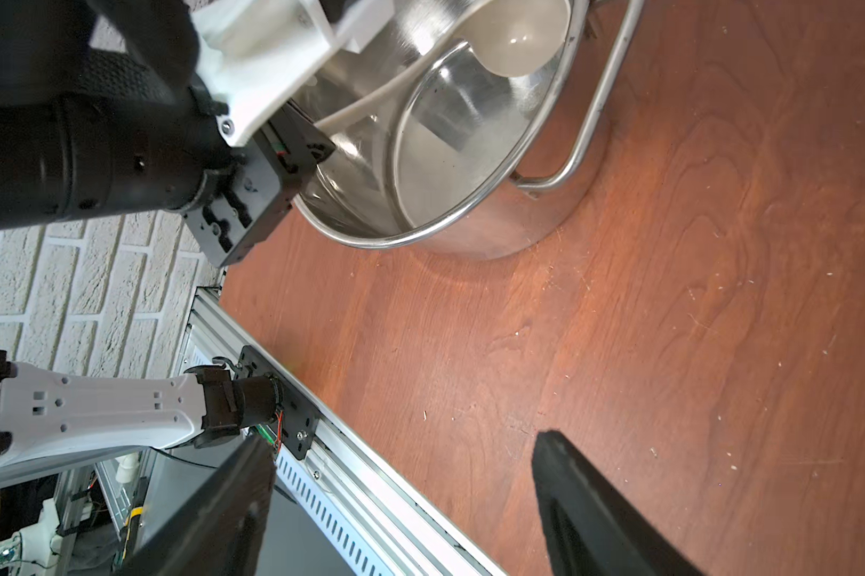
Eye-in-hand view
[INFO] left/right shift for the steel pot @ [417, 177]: Right: 0.010 metres.
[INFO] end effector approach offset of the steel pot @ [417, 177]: 0.361 metres.
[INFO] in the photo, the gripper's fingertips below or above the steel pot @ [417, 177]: Below.
